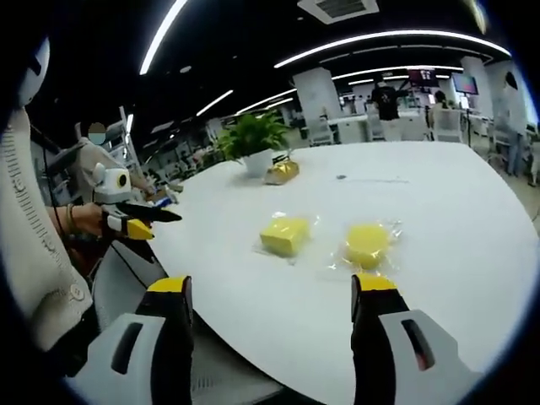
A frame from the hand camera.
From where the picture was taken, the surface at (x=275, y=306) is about 24 cm away.
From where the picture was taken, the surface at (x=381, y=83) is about 181 cm away.
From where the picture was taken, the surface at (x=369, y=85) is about 404 cm away.
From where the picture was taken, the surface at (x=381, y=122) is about 221 cm away.
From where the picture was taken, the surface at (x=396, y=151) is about 69 cm away.
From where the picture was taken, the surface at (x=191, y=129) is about 512 cm away.
